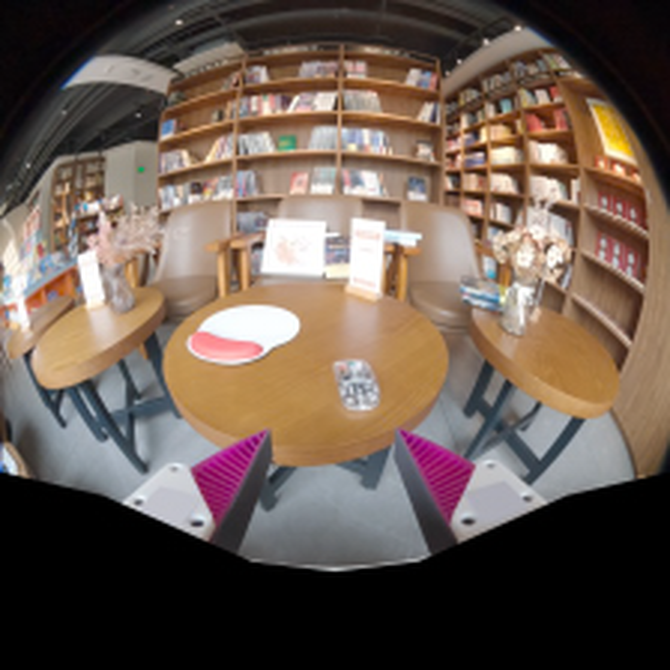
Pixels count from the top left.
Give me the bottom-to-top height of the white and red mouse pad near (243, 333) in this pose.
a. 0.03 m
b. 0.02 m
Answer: b
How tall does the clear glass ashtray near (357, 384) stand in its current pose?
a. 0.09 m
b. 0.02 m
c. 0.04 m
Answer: b
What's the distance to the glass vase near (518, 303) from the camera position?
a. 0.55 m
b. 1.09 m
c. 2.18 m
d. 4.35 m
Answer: a
